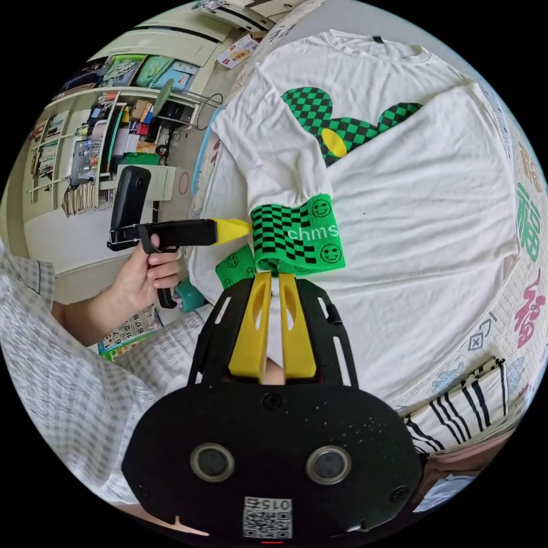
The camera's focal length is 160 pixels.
The surface at (411,271) lies at roughly 0.131 m from the camera.
When the surface at (159,200) and the surface at (332,194) are compared by distance to the camera, the closer is the surface at (332,194).
Checking the surface at (329,409) against the surface at (388,190), the farther from the camera turns out to be the surface at (388,190).
Of the pair the surface at (194,214) and the surface at (342,161), the one farther out is the surface at (194,214).
As the crow flies, the surface at (194,214) to the surface at (411,271) is 0.448 m.
